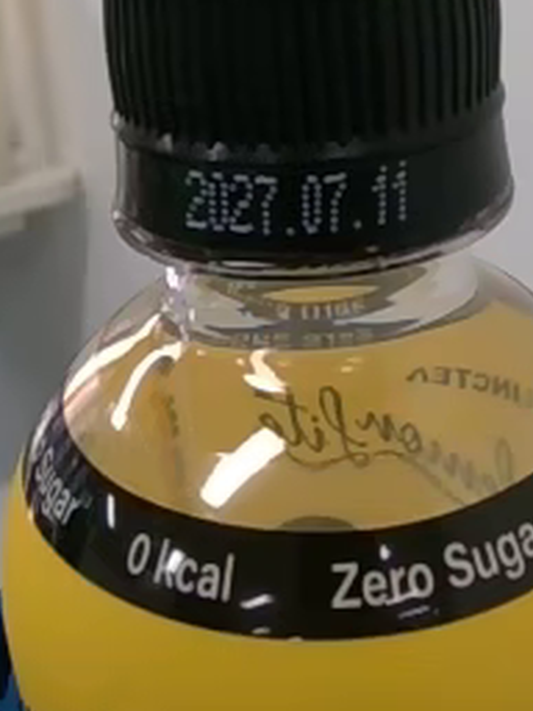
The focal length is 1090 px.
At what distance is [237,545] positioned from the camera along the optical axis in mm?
91

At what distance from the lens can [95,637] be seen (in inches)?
3.81

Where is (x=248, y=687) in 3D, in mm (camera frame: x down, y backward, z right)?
(26, -90, -1)

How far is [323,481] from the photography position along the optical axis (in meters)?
0.09

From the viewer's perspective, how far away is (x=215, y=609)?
0.09 meters

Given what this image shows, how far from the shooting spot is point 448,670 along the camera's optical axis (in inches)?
3.54

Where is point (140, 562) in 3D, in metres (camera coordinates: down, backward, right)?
(0.017, -0.095, -0.011)

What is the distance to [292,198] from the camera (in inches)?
3.43

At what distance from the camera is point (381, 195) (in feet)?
0.29

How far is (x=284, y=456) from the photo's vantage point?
0.304 ft

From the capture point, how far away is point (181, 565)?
0.09 metres
